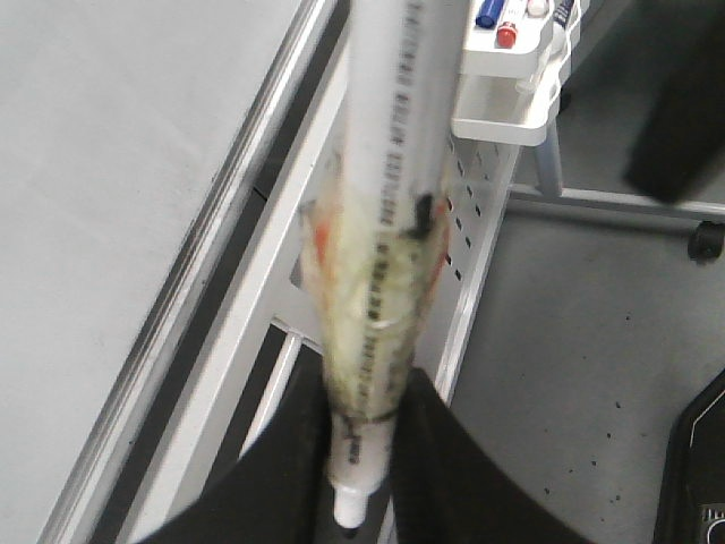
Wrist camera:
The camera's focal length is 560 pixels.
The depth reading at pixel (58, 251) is 0.182m.
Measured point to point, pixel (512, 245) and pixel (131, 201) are 0.869m apart.
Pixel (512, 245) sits 0.999m from the camera.
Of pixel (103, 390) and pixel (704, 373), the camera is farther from pixel (704, 373).
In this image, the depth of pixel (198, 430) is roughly 0.255m.
